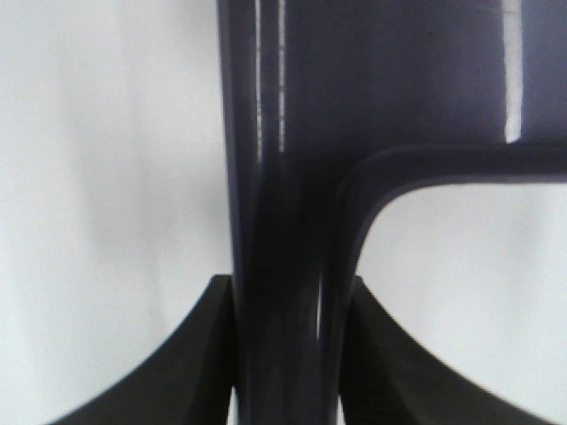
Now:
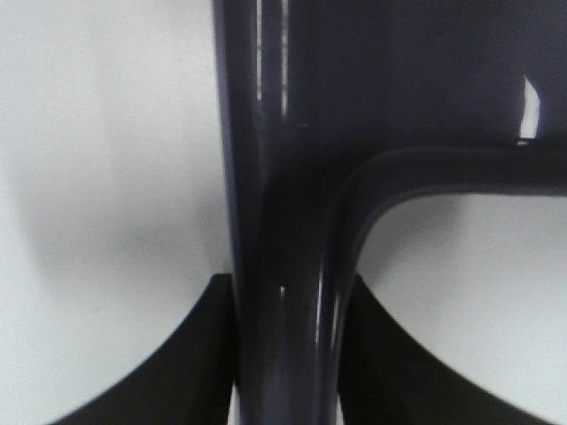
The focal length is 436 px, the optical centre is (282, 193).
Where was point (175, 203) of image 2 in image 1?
[208, 232]
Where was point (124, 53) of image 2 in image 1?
[183, 133]
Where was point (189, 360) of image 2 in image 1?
on the gripper
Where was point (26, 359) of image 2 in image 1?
[80, 359]
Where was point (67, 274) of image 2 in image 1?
[124, 286]
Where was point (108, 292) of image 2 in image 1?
[152, 301]
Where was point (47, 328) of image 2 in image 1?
[101, 332]
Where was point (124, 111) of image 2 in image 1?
[179, 169]
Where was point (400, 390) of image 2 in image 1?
on the gripper
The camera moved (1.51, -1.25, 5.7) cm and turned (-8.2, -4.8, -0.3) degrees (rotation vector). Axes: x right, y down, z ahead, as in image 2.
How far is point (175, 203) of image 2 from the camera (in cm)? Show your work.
Same point in image 1: (208, 232)
Lens distortion: small
Corrected for the turn = (208, 232) rotated by (8.2, 4.8, 0.3) degrees = (245, 169)
Parallax in x = 245 − 175 = 70 px
Pixels from centre = 245 − 282 = -37 px
Depth = (focal length × move right − pixels from centre × move ahead) / parallax = (436 × 1.51 − (-37) × 5.7) / 70 = (658.36 − (-210.9)) / 70 = 869.26 / 70 = 12.4 cm
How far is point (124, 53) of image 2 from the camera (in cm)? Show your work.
Same point in image 1: (183, 133)
Lens distortion: small
Corrected for the turn = (183, 133) rotated by (8.2, 4.8, 0.3) degrees = (219, 69)
Parallax in x = 219 − 124 = 95 px
Pixels from centre = 219 − 282 = -63 px
Depth = (focal length × move right − pixels from centre × move ahead) / parallax = (436 × 1.51 − (-63) × 5.7) / 95 = (658.36 − (-359.1)) / 95 = 1017.46 / 95 = 10.7 cm
